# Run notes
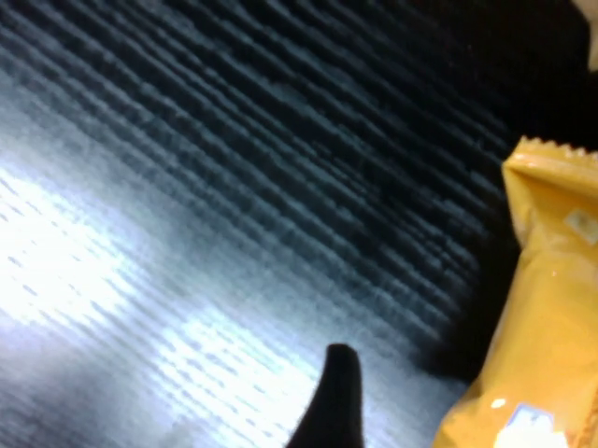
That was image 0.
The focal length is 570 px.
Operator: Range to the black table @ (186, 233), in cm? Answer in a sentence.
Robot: From the lens, the black table @ (186, 233) is about 15.4 cm away.
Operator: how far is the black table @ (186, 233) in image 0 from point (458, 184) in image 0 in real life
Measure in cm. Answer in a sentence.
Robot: The distance of point (458, 184) in image 0 from the black table @ (186, 233) in image 0 is about 7.3 cm.
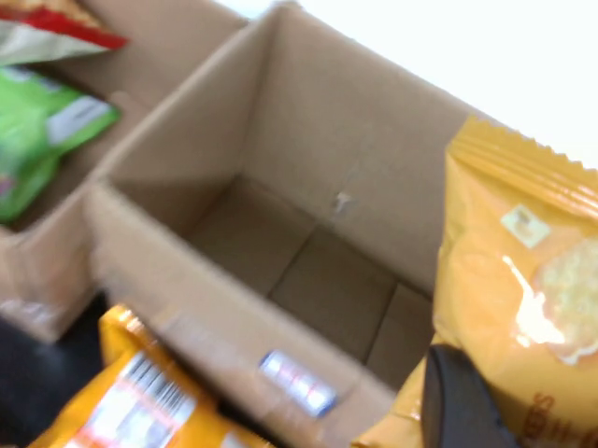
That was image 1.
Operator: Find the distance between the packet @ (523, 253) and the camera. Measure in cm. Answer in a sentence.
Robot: The packet @ (523, 253) appears at a camera distance of 10.1 cm.
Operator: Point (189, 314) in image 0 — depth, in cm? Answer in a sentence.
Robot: The depth of point (189, 314) in image 0 is 16.0 cm.
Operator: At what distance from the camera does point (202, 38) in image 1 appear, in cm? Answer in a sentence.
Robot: The z-distance from the camera to point (202, 38) in image 1 is 42.1 cm.
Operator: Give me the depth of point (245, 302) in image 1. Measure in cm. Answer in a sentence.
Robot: From where the picture was taken, point (245, 302) in image 1 is about 25.4 cm away.
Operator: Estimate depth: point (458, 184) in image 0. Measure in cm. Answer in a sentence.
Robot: From where the picture was taken, point (458, 184) in image 0 is about 14.4 cm away.
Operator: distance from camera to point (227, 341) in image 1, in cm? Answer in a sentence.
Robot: Measured from the camera, point (227, 341) in image 1 is 29.5 cm away.
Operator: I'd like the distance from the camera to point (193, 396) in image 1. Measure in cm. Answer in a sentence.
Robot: In camera coordinates, point (193, 396) in image 1 has a depth of 34.9 cm.
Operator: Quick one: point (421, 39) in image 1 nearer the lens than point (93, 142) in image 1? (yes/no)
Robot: Yes
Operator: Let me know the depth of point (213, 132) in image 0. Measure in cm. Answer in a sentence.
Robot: Looking through the camera, point (213, 132) in image 0 is about 14.6 cm away.
